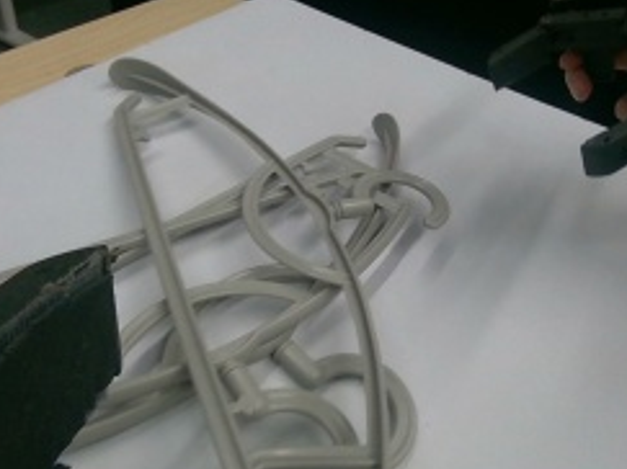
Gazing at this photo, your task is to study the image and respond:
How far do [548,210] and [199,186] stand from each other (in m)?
0.266

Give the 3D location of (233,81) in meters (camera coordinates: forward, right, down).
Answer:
(0.500, -0.070, -0.136)

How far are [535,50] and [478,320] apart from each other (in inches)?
6.77

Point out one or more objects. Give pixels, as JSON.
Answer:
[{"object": "topmost hanger", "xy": [233, 240]}]

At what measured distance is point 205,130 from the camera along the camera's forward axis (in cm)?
44.2

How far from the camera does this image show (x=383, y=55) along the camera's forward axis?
57.8 cm

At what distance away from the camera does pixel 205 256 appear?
347mm

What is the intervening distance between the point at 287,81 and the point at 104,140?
0.578 feet

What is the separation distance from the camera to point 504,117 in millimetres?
521

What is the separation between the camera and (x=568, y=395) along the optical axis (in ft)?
1.020

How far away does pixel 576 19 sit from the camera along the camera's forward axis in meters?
0.324

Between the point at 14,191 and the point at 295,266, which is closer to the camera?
the point at 295,266

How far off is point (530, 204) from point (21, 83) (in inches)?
17.24

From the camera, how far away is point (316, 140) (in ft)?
1.489

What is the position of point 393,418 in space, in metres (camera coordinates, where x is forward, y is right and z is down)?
(0.281, 0.041, 0.093)

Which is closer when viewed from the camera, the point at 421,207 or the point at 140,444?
the point at 140,444

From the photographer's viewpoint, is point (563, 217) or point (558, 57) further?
point (563, 217)

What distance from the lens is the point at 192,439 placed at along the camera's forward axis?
10.40 inches
